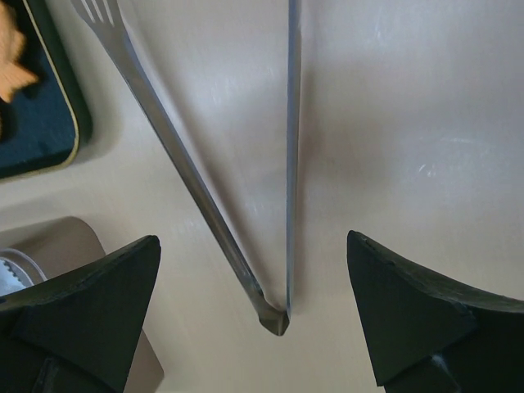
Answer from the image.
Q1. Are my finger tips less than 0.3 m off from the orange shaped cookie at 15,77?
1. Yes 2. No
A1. 1.

